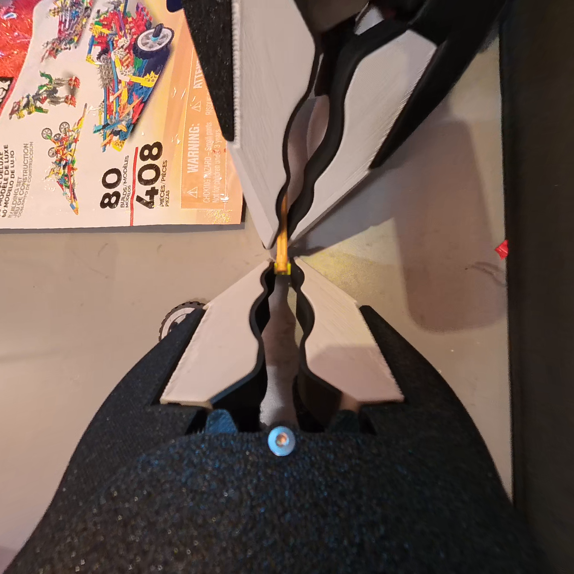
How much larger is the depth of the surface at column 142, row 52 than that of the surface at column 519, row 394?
8 centimeters.
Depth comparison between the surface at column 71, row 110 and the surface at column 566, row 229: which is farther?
The surface at column 71, row 110.
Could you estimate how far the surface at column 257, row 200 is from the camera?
11 centimeters.
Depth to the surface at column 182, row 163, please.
17 centimeters.
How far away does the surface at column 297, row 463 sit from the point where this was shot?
5 centimeters.
